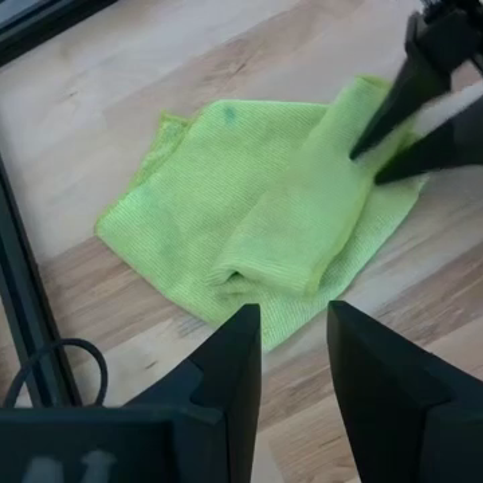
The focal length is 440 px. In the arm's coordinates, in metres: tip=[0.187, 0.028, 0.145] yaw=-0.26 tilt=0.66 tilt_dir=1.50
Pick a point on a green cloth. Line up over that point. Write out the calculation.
Green cloth: pixel (251, 220)
Spot straight below the gripper: (308, 354)
Gap right in the picture ~ -0.030 m
Gap up in the picture ~ 0.076 m
Picture right, in the arm's axes = (cos(yaw), sin(yaw)) = (cos(-0.26), sin(-0.26)) = (0.966, -0.257)
Picture up, in the arm's axes = (-sin(yaw), cos(yaw)) = (0.257, 0.966)
Move = gap right * picture right + gap up * picture up = -0.030 * (0.966, -0.257) + 0.076 * (0.257, 0.966) = (-0.009, 0.081) m
New position = tip + move = (0.187, 0.028) + (-0.009, 0.081) = (0.178, 0.109) m
Distance to move = sqrt((-0.009)**2 + 0.081**2) = 0.081 m
Lined up already (within 0.02 m)? 0.081 >= 0.02, so no
